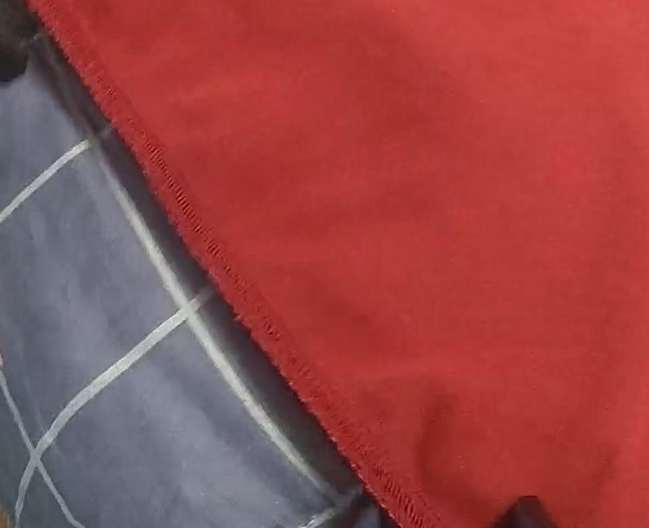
Depth-wise, of pixel (167, 132) and pixel (523, 484), the nearer is pixel (523, 484).
From the camera's viewpoint, the closer of pixel (394, 434) and pixel (155, 98) is pixel (394, 434).
Pixel (38, 15) lies at roughly 20.1 cm from the camera.
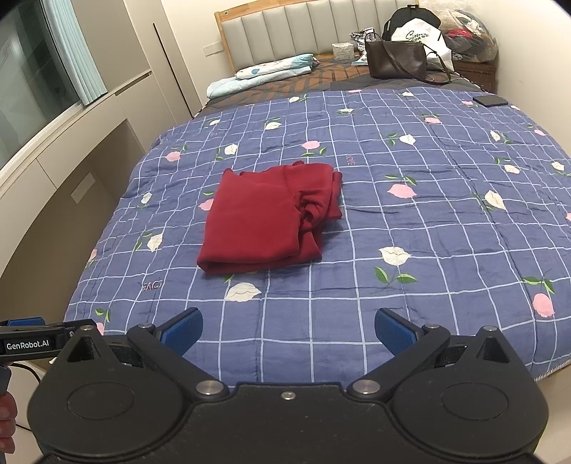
Depth-wise, of pixel (471, 234) and the brown handbag at pixel (398, 59), the nearer is pixel (471, 234).
From the camera's viewpoint, the closer of the dark phone at pixel (490, 100) and pixel (61, 241) is the dark phone at pixel (490, 100).
Pixel (406, 54) lies at roughly 94.2 cm from the camera.
